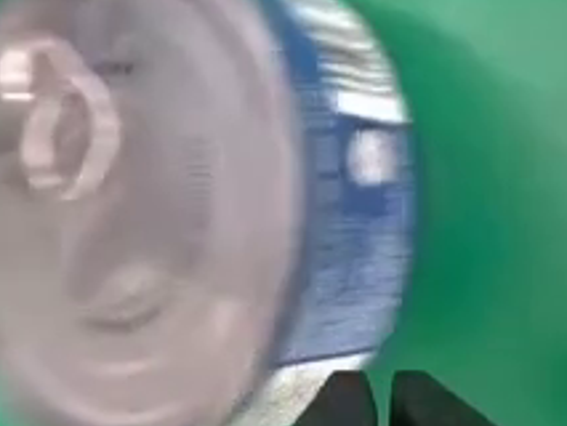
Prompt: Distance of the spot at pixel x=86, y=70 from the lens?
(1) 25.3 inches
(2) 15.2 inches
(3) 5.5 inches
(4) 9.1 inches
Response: (3)

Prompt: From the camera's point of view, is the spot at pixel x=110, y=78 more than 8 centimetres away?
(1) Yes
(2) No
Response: (1)

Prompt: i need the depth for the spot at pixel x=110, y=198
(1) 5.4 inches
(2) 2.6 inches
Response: (1)

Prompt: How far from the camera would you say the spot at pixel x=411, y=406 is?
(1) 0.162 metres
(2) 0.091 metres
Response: (2)

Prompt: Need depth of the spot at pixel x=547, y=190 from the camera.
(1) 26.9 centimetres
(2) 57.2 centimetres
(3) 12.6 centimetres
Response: (3)

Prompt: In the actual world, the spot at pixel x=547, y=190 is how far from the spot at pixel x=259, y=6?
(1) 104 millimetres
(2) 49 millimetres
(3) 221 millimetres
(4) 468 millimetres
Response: (2)

